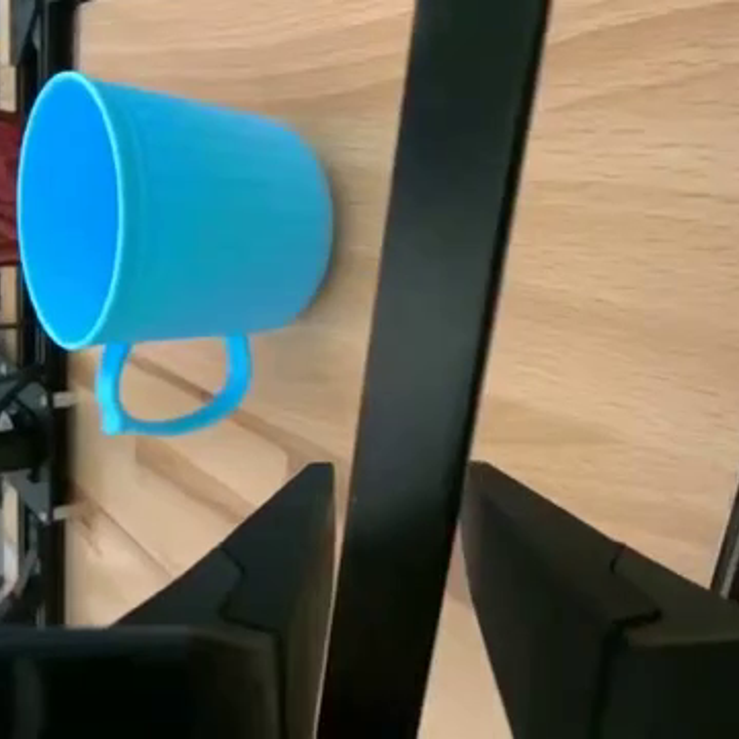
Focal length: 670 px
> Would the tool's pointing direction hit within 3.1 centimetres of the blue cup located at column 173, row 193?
no
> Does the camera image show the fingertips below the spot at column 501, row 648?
no
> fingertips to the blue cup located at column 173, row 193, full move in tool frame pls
left by 7.2 centimetres, up by 3.2 centimetres, forward by 15.0 centimetres
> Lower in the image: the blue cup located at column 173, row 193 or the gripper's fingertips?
the gripper's fingertips
